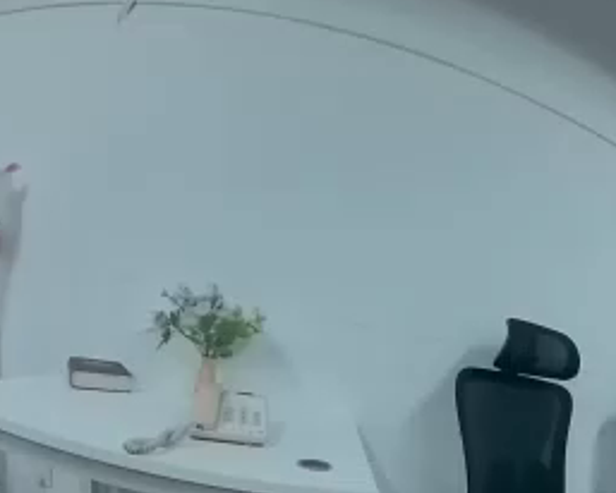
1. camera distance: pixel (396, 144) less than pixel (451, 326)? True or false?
False
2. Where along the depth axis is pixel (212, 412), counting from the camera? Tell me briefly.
72.1 centimetres from the camera.
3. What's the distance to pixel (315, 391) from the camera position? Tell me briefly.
About 112.0 centimetres from the camera.
